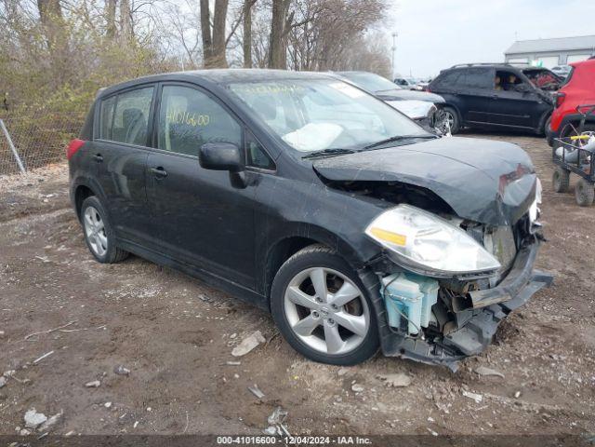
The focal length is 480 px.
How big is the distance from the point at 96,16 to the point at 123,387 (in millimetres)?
11366

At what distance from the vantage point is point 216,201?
335 centimetres

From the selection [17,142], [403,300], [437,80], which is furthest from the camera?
[437,80]

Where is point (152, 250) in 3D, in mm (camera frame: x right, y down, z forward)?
(-1222, 224, 4098)

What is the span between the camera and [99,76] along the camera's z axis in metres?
11.2

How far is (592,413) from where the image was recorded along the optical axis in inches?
100

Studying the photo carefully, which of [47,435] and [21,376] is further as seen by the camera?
[21,376]

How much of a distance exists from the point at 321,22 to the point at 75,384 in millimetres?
32530

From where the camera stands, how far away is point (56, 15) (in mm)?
10867

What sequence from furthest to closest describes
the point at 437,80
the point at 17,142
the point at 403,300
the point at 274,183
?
the point at 437,80 > the point at 17,142 > the point at 274,183 > the point at 403,300

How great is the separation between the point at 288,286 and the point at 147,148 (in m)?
1.85

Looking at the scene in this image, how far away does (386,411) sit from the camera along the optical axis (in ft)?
8.57

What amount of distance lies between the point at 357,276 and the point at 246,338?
1091 millimetres

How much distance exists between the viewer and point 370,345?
9.02 ft

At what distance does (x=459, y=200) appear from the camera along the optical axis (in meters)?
2.55

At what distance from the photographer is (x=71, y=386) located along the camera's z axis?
2.93 m

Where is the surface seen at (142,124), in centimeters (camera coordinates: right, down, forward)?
(-131, -84, 410)

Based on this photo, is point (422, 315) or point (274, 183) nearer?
point (422, 315)

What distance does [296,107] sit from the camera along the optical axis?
352cm

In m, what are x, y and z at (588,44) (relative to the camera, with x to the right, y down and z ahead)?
(34.30, -21.06, 57.06)

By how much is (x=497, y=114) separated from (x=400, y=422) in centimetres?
1100

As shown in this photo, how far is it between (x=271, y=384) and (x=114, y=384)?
95 cm

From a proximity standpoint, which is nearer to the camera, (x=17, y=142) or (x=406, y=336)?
(x=406, y=336)
